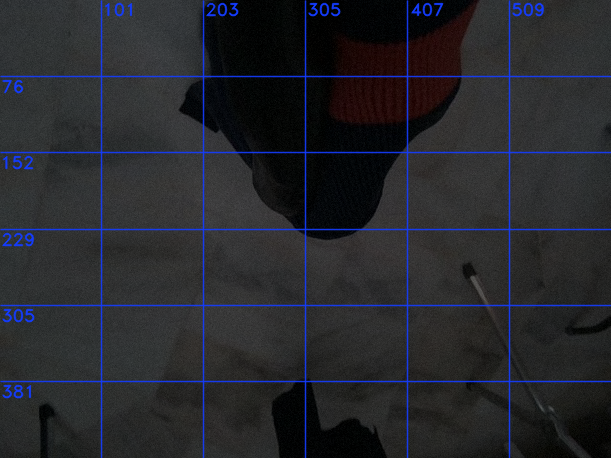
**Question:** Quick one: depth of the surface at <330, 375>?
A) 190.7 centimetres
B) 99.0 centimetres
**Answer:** B

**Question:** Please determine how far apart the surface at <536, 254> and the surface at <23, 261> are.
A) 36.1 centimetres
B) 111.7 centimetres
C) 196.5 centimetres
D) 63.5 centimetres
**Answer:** B

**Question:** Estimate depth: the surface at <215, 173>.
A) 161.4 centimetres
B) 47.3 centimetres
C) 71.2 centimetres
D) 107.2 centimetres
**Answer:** C

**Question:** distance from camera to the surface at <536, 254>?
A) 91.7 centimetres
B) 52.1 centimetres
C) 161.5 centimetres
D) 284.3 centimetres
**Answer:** A

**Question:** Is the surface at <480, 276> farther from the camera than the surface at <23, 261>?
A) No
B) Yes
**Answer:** B

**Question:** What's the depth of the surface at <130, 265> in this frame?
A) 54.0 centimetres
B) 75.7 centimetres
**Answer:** B

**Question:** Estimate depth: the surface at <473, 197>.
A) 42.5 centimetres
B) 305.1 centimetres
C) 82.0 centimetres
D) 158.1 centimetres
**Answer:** C

